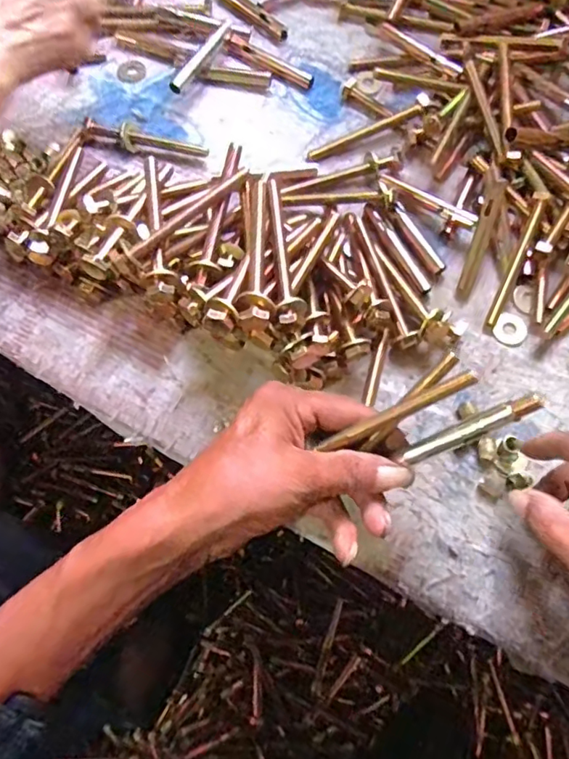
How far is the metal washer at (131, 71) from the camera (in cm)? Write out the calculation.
Endpoints: (116, 72), (146, 72)
Physical size ~ 2.6 cm
Size in the image = 146 - 116 = 30 px
Focal length ~ 550 px
Depth = focal length * physical size / size in the image = 550 * 2.6 / 30 = 47.7 cm
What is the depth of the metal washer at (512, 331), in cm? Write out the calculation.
Endpoints: (496, 321), (526, 338)
Physical size ~ 2.5 cm
Size in the image = sqrt((526 - 496)**2 + (338 - 321)**2) = 34 px
Depth = focal length * physical size / size in the image = 550 * 2.5 / 34 = 40.4 cm
